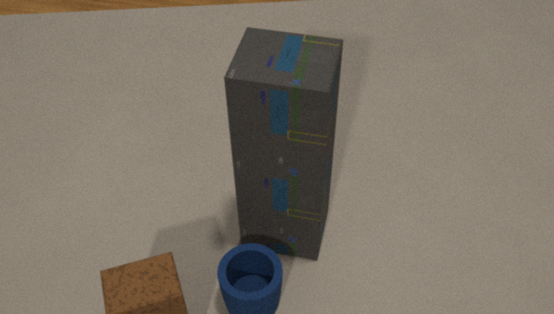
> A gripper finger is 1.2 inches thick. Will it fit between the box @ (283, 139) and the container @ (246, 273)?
No.
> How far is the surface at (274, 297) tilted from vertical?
3°.
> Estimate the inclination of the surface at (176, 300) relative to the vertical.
0°.
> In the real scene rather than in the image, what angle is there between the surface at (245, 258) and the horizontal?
88°.
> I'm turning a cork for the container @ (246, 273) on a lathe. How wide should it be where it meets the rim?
0.9 inches.
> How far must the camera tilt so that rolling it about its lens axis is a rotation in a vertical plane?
47°.
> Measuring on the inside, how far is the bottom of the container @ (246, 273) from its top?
0.8 inches.
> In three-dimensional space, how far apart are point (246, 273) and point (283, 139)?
3.4 inches.
